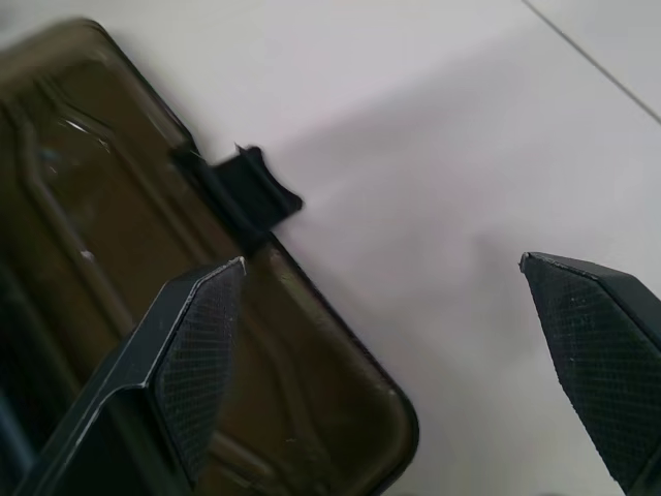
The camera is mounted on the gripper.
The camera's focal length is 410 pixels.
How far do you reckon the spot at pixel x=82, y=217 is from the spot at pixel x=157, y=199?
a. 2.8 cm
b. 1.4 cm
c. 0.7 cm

a

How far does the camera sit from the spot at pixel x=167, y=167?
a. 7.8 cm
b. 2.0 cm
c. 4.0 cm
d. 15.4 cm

d

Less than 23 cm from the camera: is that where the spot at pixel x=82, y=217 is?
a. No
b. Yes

b

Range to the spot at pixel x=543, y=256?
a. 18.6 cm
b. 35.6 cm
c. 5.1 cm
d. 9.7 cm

d

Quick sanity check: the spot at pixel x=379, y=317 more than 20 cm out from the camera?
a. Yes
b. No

b

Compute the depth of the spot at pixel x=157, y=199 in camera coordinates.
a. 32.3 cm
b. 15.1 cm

b

